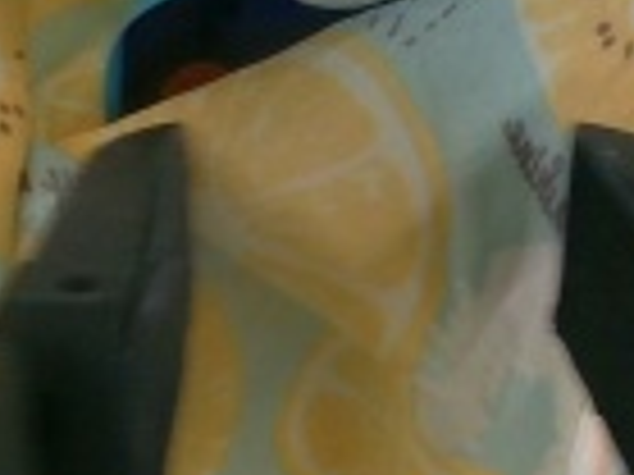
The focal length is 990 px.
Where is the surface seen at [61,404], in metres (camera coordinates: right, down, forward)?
(-0.018, 0.012, 0.072)

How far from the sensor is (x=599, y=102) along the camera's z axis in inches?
4.41

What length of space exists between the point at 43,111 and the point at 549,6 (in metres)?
0.05

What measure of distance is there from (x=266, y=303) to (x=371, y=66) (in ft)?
0.09

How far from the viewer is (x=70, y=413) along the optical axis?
72mm

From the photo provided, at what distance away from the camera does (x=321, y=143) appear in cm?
9.9

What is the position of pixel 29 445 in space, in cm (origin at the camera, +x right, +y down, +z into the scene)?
(-1.8, 1.3, 6.4)

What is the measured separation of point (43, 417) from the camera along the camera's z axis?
7.2 cm

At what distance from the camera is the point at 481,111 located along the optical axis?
4.06 inches

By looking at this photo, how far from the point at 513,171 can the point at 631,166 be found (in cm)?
1.8

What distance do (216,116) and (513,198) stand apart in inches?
1.35

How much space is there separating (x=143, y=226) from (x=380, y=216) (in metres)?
0.03

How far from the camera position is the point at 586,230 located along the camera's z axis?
0.312ft

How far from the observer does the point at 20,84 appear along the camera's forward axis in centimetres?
9.2

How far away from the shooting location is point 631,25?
110mm

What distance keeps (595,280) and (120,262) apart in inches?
1.73

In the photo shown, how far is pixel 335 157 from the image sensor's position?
0.325ft

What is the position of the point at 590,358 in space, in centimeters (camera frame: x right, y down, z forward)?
(2.5, 1.1, 9.4)
